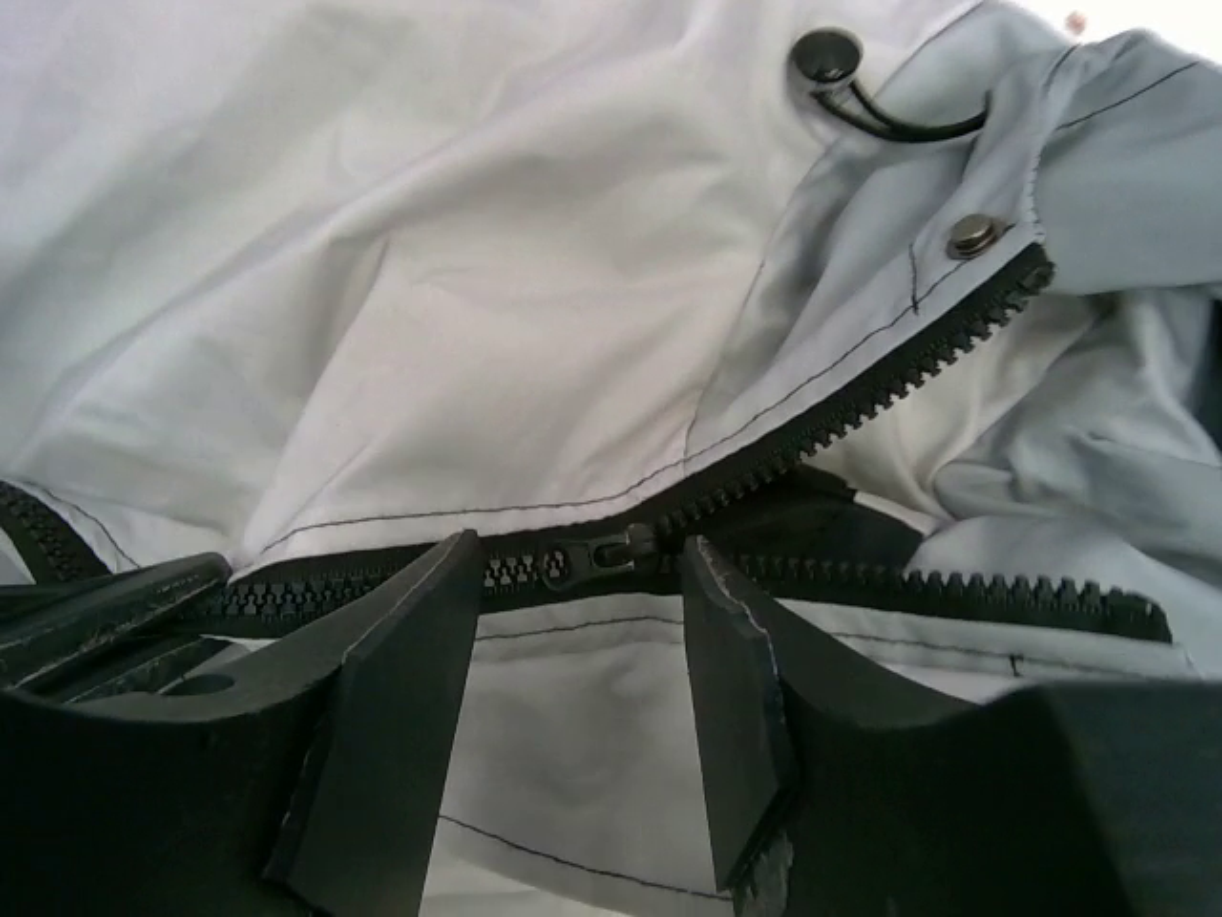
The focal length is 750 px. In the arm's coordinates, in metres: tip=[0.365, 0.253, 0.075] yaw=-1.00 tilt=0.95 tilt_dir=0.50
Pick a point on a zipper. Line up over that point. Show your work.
Zipper: pixel (625, 553)
Spot straight below the gripper: (577, 551)
Offset right in the picture ≈ 0.009 m
Offset up in the picture ≈ 0.000 m
Picture right, in the arm's axes = (cos(yaw), sin(yaw)) = (cos(-1.00), sin(-1.00)) = (0.540, -0.841)
Picture up, in the arm's axes = (-sin(yaw), cos(yaw)) = (0.841, 0.540)
Move = offset right × picture right + offset up × picture up = 0.009 × (0.540, -0.841) + 0.000 × (0.841, 0.540) = (0.005, -0.008) m
Target = tip + move = (0.365, 0.253) + (0.005, -0.008) = (0.370, 0.245) m
Distance to move = √(0.005² + (-0.008)²) = 0.009 m
Lined up before the move (within 0.02 m)? 0.009 < 0.02, so yes
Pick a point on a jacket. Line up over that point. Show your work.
Jacket: pixel (384, 276)
Spot straight below the gripper: (577, 551)
Offset right in the picture ≈ -0.045 m
Offset up in the picture ≈ 0.062 m
Picture right, in the arm's axes = (cos(yaw), sin(yaw)) = (cos(-1.00), sin(-1.00)) = (0.540, -0.841)
Picture up, in the arm's axes = (-sin(yaw), cos(yaw)) = (0.841, 0.540)
Move = offset right × picture right + offset up × picture up = -0.045 × (0.540, -0.841) + 0.062 × (0.841, 0.540) = (0.028, 0.071) m
Target = tip + move = (0.365, 0.253) + (0.028, 0.071) = (0.393, 0.324) m
Distance to move = √(0.028² + 0.071²) = 0.076 m
Lined up before the move (within 0.02 m)? 0.076 ≥ 0.02, so no
